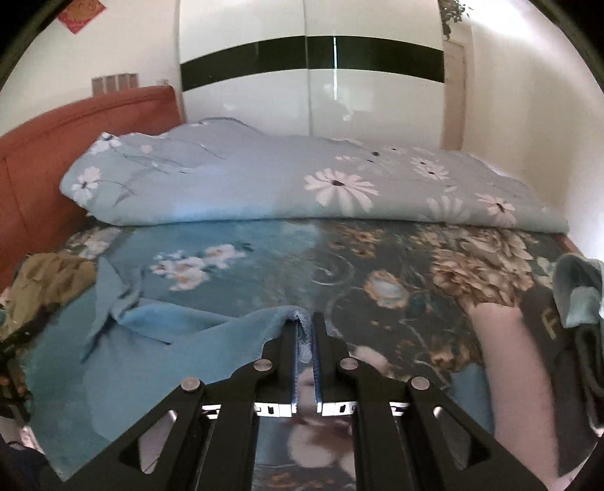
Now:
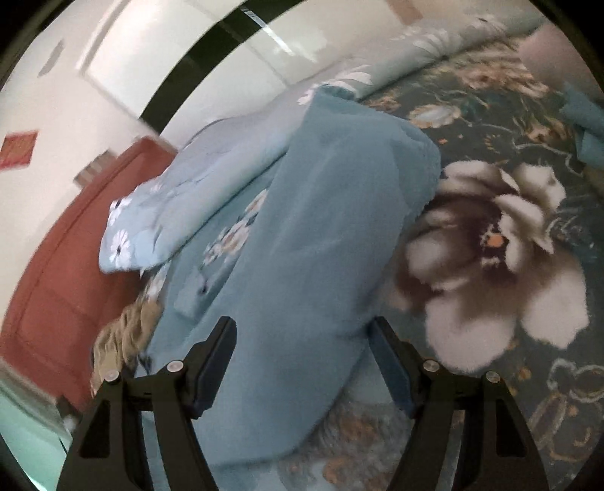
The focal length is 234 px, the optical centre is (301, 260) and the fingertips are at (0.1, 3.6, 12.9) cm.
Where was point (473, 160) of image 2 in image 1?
[380, 354]
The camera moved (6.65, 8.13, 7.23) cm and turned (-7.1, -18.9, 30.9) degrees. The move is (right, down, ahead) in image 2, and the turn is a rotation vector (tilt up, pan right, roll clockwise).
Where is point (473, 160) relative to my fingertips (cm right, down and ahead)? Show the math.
Same point in image 1: (380, 354)
Lens distortion: too large to triangulate
Depth by eye ≈ 14.1 cm
Right of the camera ≈ 14.3 cm
Down from the camera ≈ -8.3 cm
From the fingertips = (right, down, depth) − fingertips = (14.3, -8.3, 14.1) − (0.1, 3.6, 12.9) = (14.2, -11.9, 1.2) cm
Would the fingertips close on that exact spot? no
